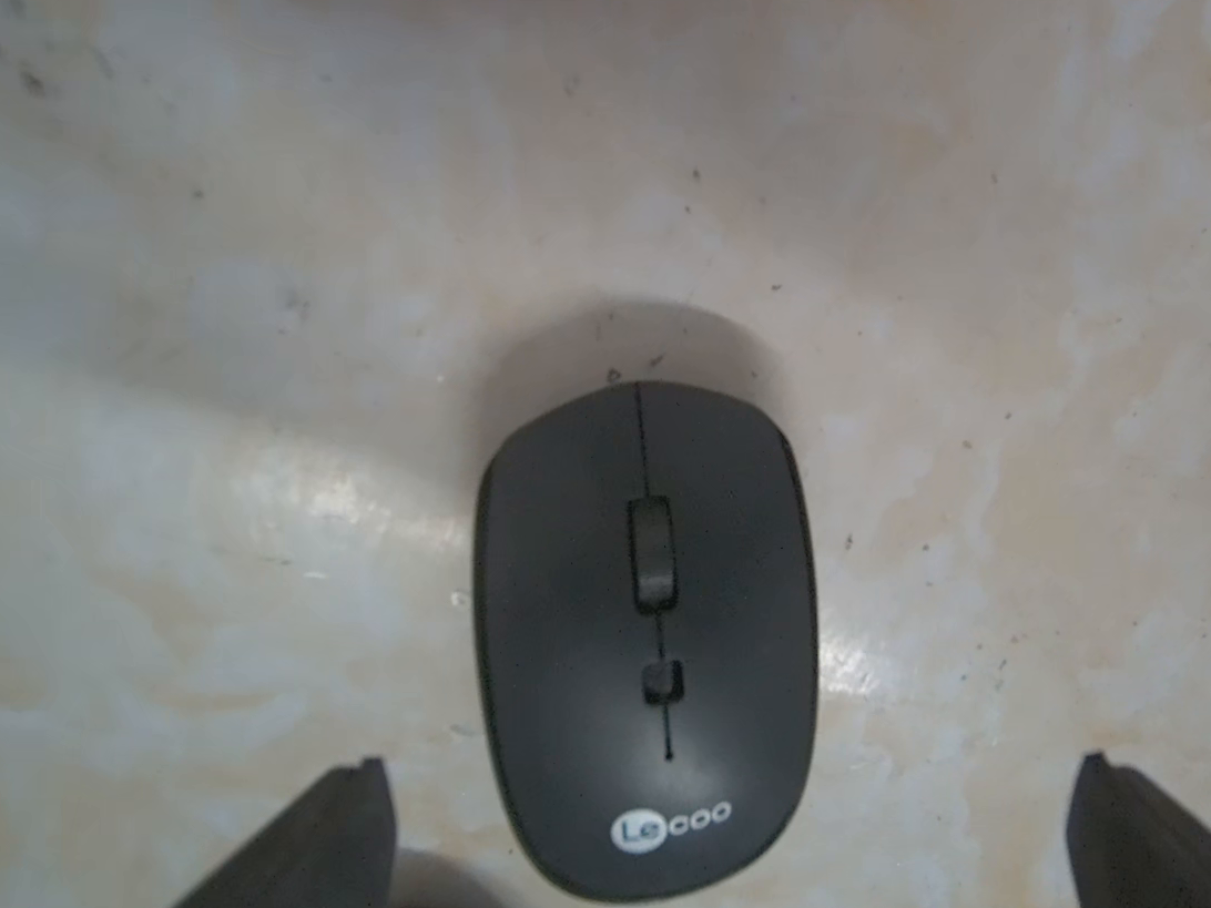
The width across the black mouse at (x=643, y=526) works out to 5.6 centimetres.
